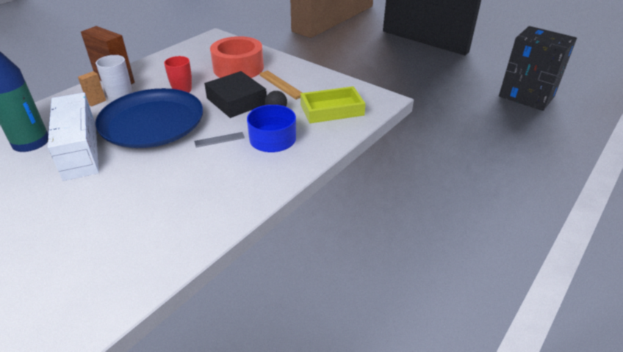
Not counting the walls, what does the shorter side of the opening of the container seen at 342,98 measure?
2.1 inches
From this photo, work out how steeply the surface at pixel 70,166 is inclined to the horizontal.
90°
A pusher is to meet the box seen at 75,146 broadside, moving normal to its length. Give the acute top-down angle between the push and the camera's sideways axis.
21°
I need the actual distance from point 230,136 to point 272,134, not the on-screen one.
3.6 inches
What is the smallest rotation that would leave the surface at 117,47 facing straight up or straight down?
90°
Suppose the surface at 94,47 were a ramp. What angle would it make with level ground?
90°
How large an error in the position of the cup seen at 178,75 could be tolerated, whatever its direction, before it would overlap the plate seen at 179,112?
0.6 inches
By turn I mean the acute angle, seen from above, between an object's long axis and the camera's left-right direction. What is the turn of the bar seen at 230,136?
19°
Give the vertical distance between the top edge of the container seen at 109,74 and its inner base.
3.0 inches
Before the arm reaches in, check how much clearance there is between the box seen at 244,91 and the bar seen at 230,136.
2.1 inches
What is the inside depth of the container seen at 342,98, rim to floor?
0.8 inches
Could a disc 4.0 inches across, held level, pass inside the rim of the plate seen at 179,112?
Yes
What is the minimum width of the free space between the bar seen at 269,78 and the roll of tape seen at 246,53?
0.2 inches
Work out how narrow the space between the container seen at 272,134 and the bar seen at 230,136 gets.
0.3 inches
